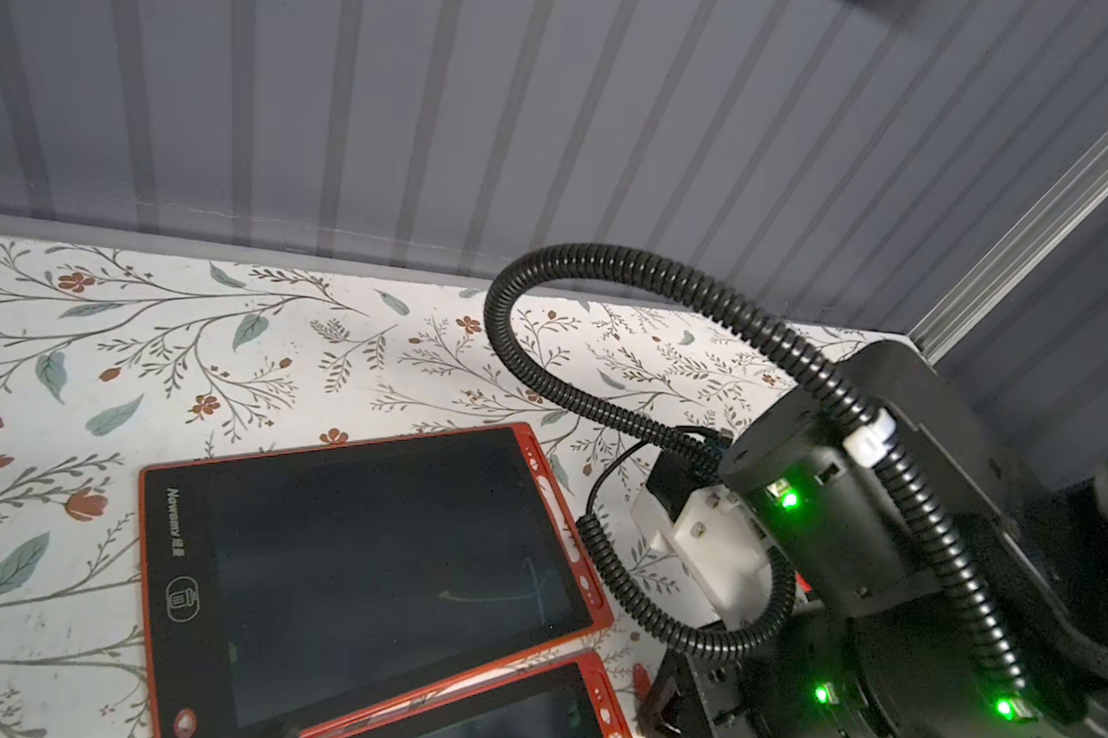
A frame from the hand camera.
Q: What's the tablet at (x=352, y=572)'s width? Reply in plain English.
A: The true width of the tablet at (x=352, y=572) is 14.3 cm.
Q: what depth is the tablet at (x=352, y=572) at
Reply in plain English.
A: Measured from the camera, the tablet at (x=352, y=572) is 31.4 cm away.
